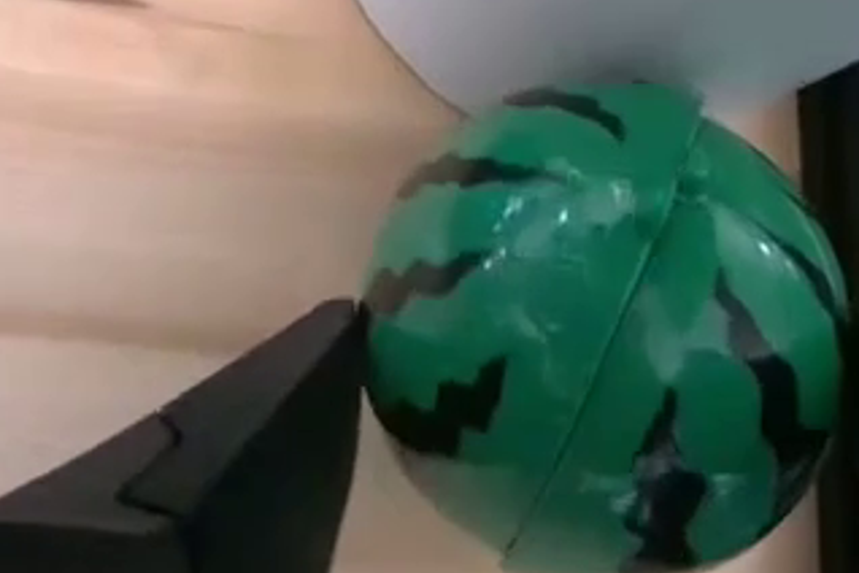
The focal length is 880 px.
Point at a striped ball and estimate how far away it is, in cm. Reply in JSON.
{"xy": [601, 339], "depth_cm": 8.9}
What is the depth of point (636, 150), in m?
0.097
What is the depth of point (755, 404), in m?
0.091
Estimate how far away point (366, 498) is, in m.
0.126
